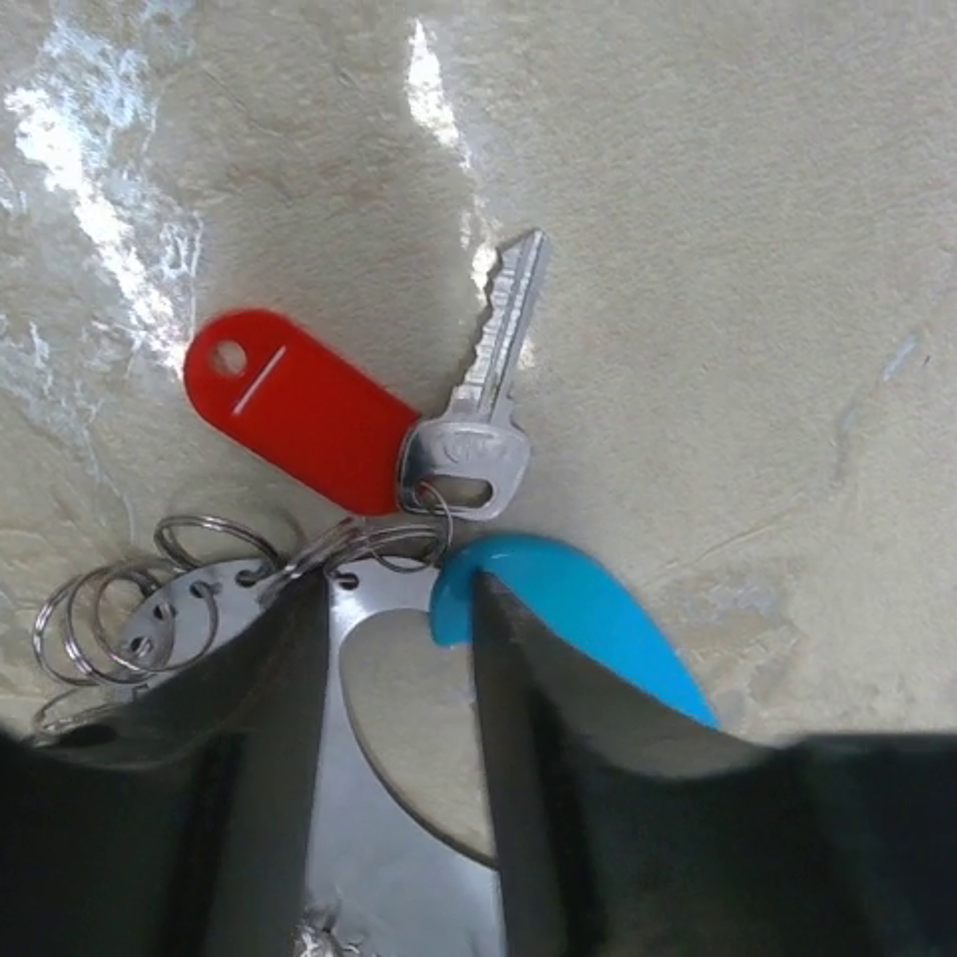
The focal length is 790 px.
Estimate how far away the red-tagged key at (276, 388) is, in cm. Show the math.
Physical size ≈ 4.1 cm
Opposite edges: (196, 337), (396, 466)
Size in the image = √((396 - 196)² + (466 - 337)²) = 238 px
Depth = focal length × physical size / size in the image = 790 × 4.1 / 238 = 13.6 cm
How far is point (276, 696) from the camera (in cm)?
8.6
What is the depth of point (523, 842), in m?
0.07
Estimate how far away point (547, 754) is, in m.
0.07
